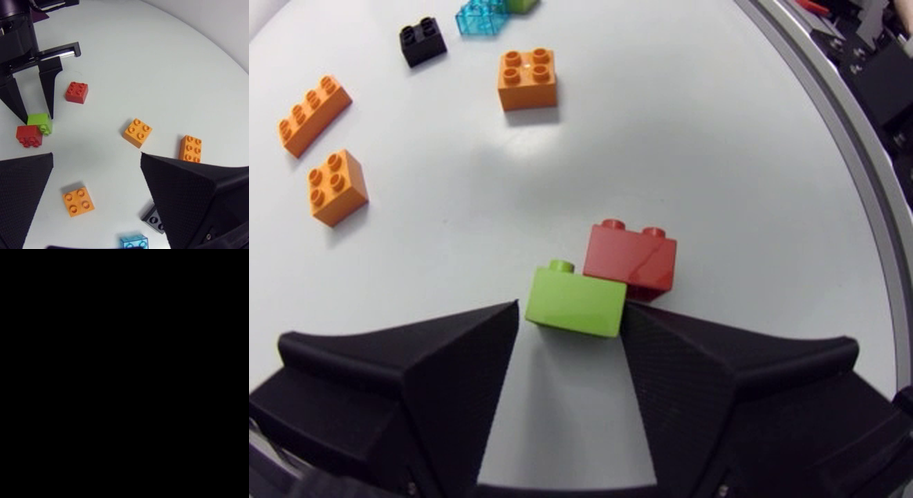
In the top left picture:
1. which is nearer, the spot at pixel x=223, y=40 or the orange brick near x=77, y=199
orange brick near x=77, y=199
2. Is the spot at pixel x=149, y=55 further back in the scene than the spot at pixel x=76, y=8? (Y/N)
N.
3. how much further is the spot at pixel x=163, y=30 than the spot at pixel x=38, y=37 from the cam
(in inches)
3.9
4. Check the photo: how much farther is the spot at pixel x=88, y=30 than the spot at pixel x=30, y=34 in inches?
10.7
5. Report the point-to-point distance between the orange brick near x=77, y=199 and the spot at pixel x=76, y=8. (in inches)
27.8
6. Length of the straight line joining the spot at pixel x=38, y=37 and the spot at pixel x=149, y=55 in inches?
13.1
